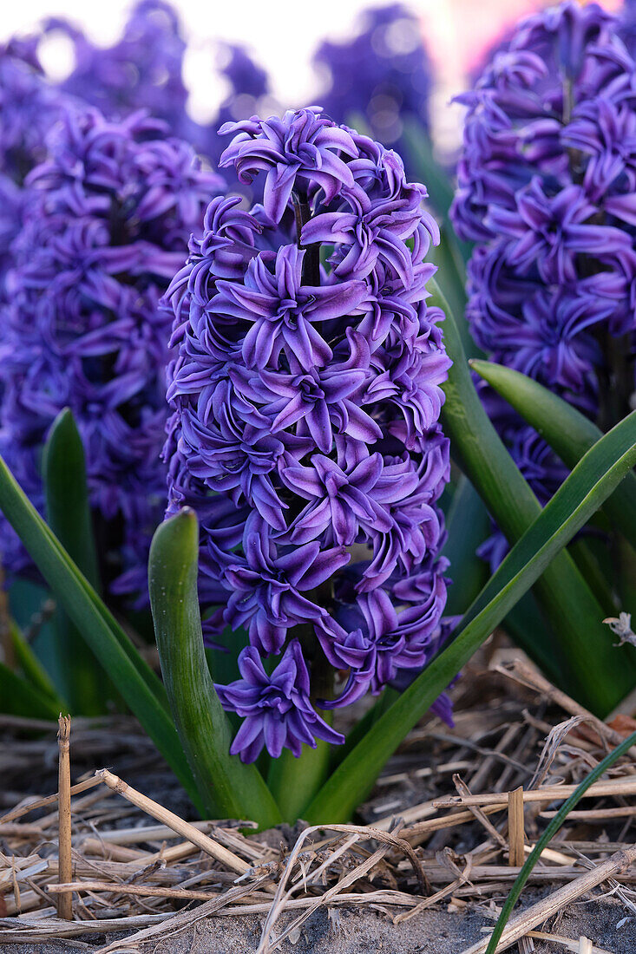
Edge to edge, how wide is the flower stem located at [298, 778] in cm?
1.4 cm
From where this photo was taken, how far away is the flower stem located at [298, 778]?
A) 21.5 cm B) 82.8 cm C) 33.7 cm D) 52.8 cm
C
Not the pixel distance, the real one: how far is the flower stem located at [298, 778] from the broad green leaf located at [197, 679]?
A) 4.9 cm B) 1.7 cm C) 2.5 cm D) 3.5 cm
A
What's the camera depth reading for the broad green leaf located at [197, 679]?
A) 59.1 cm B) 30.5 cm
B
